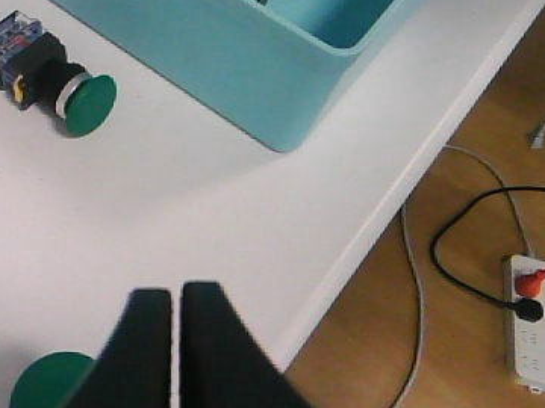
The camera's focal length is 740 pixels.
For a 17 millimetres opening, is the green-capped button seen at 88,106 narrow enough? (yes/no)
no
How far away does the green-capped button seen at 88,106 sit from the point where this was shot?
39.8 centimetres
